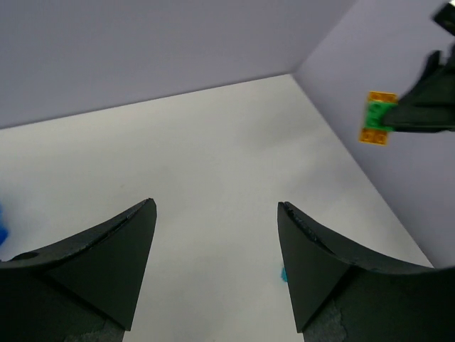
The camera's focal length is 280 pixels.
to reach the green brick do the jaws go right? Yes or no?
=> yes
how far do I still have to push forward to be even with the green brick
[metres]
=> approximately 0.179m
